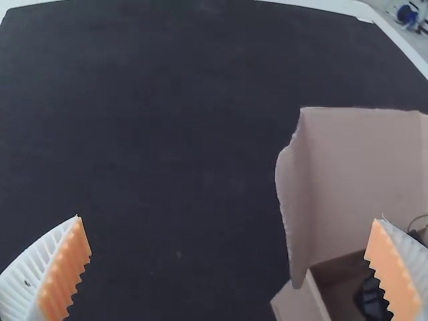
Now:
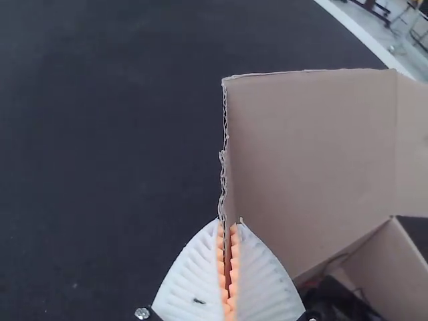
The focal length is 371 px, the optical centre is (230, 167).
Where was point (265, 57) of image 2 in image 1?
[343, 89]
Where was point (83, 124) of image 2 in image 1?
[191, 129]
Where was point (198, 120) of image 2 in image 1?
[286, 137]
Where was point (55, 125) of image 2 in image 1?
[167, 127]
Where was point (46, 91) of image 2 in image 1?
[157, 97]
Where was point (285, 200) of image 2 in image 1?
[348, 198]
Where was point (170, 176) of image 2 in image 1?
[261, 179]
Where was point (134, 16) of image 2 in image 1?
[232, 39]
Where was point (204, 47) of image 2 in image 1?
[292, 75]
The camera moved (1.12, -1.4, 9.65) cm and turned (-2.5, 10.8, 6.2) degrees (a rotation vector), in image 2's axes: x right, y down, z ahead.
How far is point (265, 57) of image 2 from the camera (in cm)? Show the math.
In image 1: (343, 89)
Lens distortion: too large to triangulate
Estimated depth ≈ 57.5 cm
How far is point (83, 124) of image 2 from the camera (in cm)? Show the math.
In image 1: (191, 129)
Lens distortion: too large to triangulate
Estimated depth ≈ 37.0 cm
